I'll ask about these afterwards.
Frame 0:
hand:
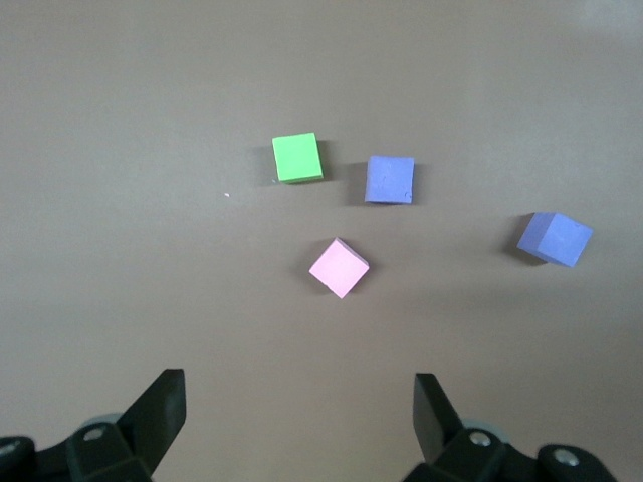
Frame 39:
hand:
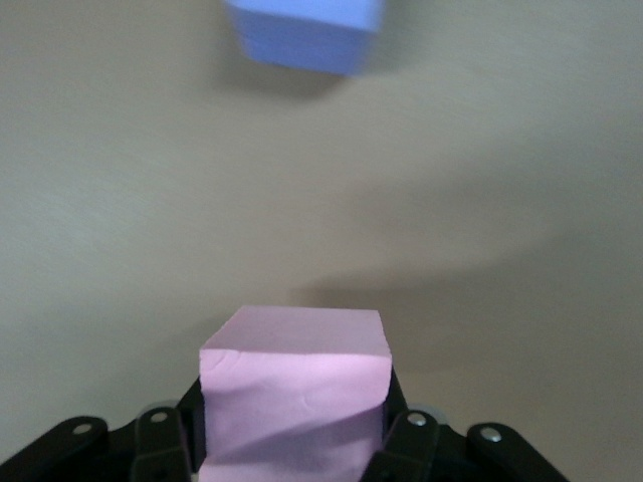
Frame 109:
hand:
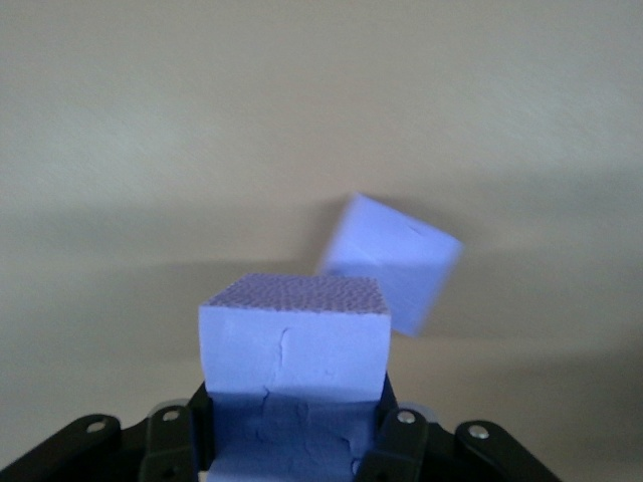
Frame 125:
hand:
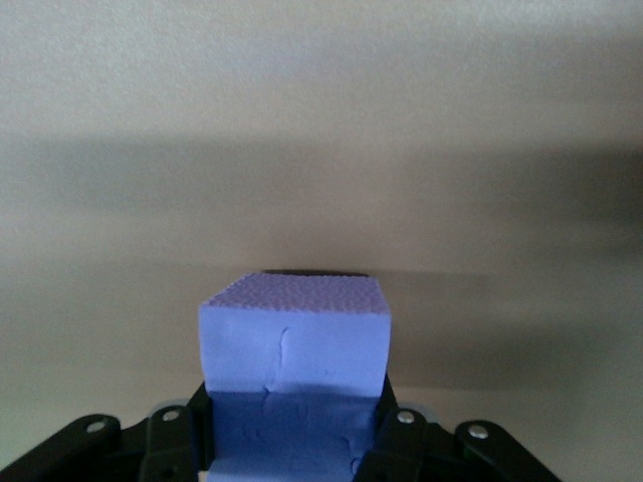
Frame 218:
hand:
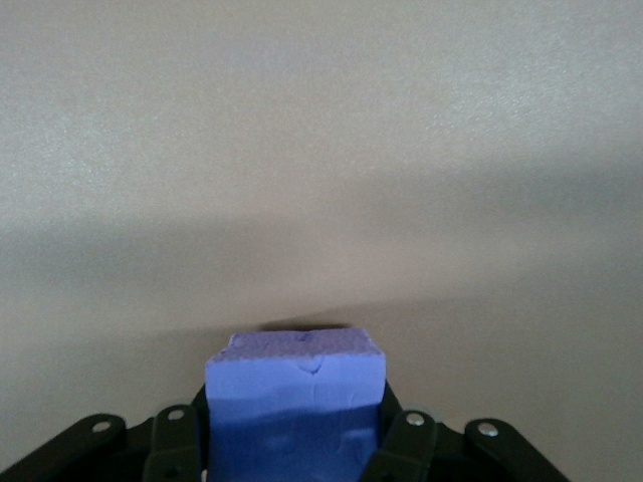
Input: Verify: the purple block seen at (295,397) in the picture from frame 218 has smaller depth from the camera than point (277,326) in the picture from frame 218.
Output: Yes.
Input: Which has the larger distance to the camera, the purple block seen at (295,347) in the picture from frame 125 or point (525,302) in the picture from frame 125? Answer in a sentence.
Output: Given the purple block seen at (295,347) in the picture from frame 125 and point (525,302) in the picture from frame 125, the farther one from the lens is point (525,302) in the picture from frame 125.
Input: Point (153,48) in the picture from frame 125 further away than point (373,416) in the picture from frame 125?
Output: Yes.
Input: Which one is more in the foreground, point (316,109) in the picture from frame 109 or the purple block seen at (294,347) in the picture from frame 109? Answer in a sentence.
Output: Point (316,109) in the picture from frame 109 and the purple block seen at (294,347) in the picture from frame 109 differ in depth, and the closer of them is the purple block seen at (294,347) in the picture from frame 109.
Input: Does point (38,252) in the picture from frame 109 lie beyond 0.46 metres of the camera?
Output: No.
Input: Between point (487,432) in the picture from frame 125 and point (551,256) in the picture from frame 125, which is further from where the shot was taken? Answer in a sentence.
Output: Measured from the camera, the farther of point (551,256) in the picture from frame 125 and point (487,432) in the picture from frame 125 is point (551,256) in the picture from frame 125.
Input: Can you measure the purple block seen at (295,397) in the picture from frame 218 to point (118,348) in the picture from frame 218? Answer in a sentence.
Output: A string stretched from the purple block seen at (295,397) in the picture from frame 218 to point (118,348) in the picture from frame 218 would measure 0.104 metres.
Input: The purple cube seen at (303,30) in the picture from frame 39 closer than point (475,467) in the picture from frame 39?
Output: No.
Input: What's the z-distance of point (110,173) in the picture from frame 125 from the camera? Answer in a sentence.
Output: The range from the camera to point (110,173) in the picture from frame 125 is 0.170 metres.
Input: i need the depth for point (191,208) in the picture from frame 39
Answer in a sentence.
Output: From the lens, point (191,208) in the picture from frame 39 is about 0.218 metres away.
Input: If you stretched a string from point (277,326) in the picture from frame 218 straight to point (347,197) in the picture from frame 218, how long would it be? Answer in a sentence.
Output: The distance from point (277,326) in the picture from frame 218 to point (347,197) in the picture from frame 218 is 0.069 metres.
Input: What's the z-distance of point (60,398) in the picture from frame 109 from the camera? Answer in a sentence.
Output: The camera is separated from point (60,398) in the picture from frame 109 by 0.298 metres.
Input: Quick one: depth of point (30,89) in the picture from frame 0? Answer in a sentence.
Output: The distance between the lens and point (30,89) in the picture from frame 0 is 0.596 metres.
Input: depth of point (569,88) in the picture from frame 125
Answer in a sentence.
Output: Along the camera's viewing axis, point (569,88) in the picture from frame 125 is 0.143 metres out.
